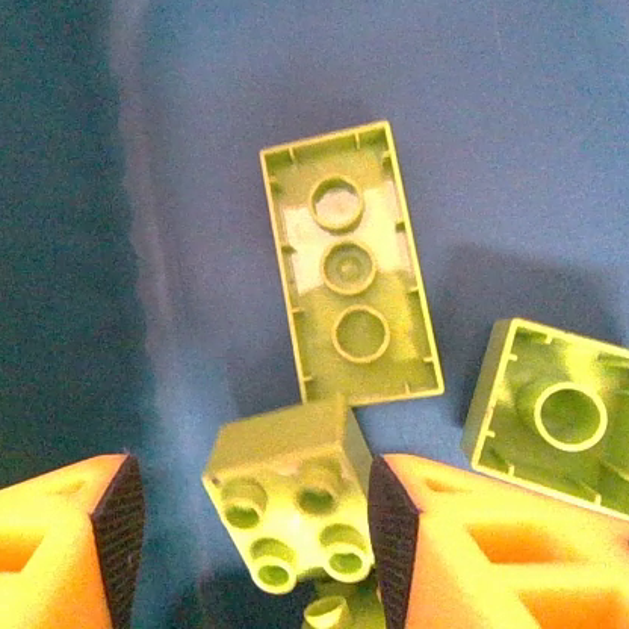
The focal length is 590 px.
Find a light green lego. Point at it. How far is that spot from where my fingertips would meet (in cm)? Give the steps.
Where the fingertips would meet: pixel (255, 482), depth: about 9.4 cm
Light green lego: pixel (288, 470), depth: about 11.5 cm
Forward = object depth - fingertip depth = 11.5 - 9.4 = 2.1 cm
Right of the fingertips: about 0.7 cm
Down from the fingertips: about 0.6 cm
Distance = sqrt(forward^2 + right^2 + down^2) = sqrt(2.1^2 + 0.7^2 + 0.6^2) = 2.3 cm
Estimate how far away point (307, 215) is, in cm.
14.3
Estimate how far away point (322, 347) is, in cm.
13.8
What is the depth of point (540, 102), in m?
0.143
